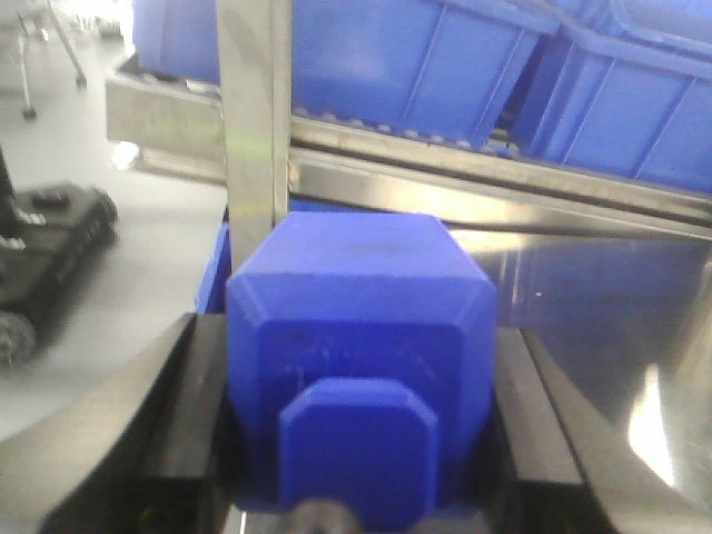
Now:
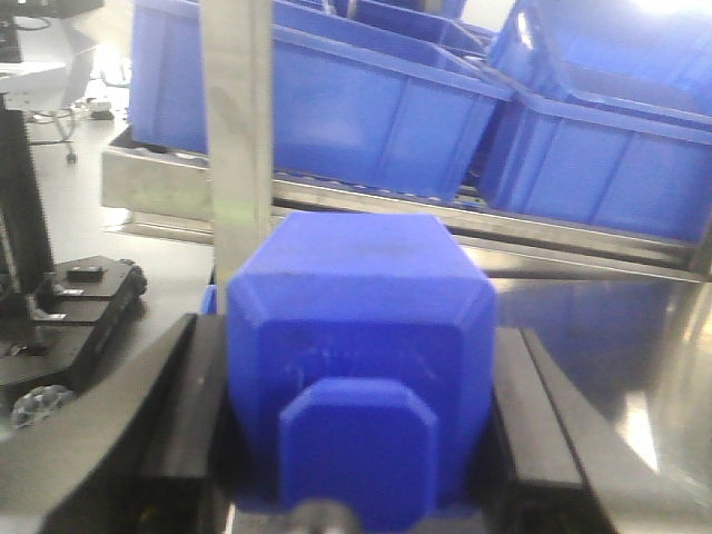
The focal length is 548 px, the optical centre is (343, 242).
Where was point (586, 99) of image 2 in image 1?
[644, 37]
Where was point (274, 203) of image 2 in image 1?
[292, 143]
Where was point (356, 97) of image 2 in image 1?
[385, 26]
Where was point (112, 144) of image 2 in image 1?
[120, 70]
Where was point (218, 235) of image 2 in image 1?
[232, 178]
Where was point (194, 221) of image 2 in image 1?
[205, 161]
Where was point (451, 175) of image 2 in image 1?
[484, 117]
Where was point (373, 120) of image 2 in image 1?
[402, 53]
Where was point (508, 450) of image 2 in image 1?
on the gripper
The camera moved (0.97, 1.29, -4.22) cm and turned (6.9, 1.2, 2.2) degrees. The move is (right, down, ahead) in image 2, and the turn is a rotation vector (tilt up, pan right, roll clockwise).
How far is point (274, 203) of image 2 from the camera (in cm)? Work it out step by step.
In image 1: (292, 143)
Lens distortion: small
Corrected for the turn = (292, 143) rotated by (-6.9, -1.2, -2.2) degrees = (279, 212)
Disparity in y = 212 − 203 = 9 px, too small to triangulate
Estimated depth ≈ 65.1 cm
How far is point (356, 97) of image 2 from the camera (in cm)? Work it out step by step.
In image 1: (385, 26)
Lens distortion: small
Corrected for the turn = (385, 26) rotated by (-6.9, -1.2, -2.2) degrees = (365, 98)
Disparity in x = 365 − 356 = 9 px, too small to triangulate
Estimated depth ≈ 67.7 cm
